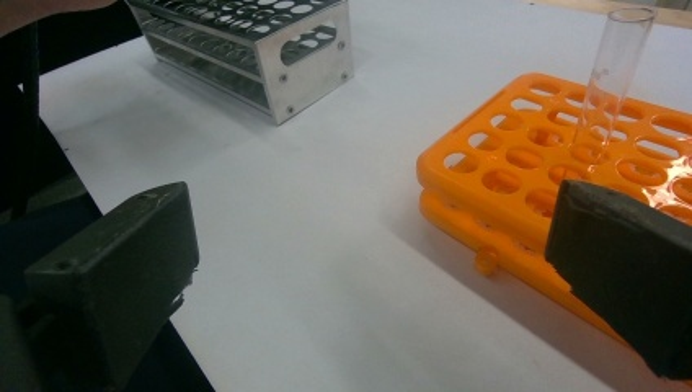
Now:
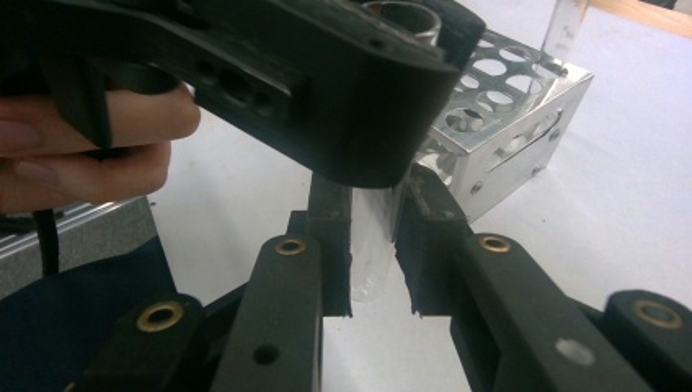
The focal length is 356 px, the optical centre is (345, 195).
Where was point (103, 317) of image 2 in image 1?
[31, 240]
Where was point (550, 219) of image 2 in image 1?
[351, 101]
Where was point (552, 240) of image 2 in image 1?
[350, 112]
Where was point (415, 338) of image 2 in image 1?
[251, 175]
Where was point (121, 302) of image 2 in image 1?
[46, 228]
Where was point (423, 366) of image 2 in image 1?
[255, 186]
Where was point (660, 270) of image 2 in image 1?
[413, 113]
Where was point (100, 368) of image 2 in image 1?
on the gripper
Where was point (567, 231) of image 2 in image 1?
[361, 105]
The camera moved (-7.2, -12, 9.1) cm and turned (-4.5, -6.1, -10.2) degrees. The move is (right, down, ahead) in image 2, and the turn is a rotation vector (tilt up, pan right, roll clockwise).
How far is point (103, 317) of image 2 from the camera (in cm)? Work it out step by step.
In image 1: (31, 240)
Lens distortion: small
Corrected for the turn = (31, 240) rotated by (4.5, 6.1, 10.2) degrees = (93, 161)
Disparity in y = 161 - 317 = -156 px
Pixels from centre = 161 - 195 = -34 px
Depth = (focal length * move down - pixels from centre * move ahead) / disparity = (356 * (-12) - (-34) * 9.1) / (-156) = (-4272 - (-309.4)) / (-156) = -3962.6 / (-156) = 25.4 cm
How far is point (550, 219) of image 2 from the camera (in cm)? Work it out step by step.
In image 1: (351, 101)
Lens distortion: small
Corrected for the turn = (351, 101) rotated by (4.5, 6.1, 10.2) degrees = (409, 75)
Disparity in y = 75 - 219 = -144 px
Pixels from centre = 75 - 195 = -120 px
Depth = (focal length * move down - pixels from centre * move ahead) / disparity = (356 * (-12) - (-120) * 9.1) / (-144) = (-4272 - (-1092)) / (-144) = -3180 / (-144) = 22.1 cm
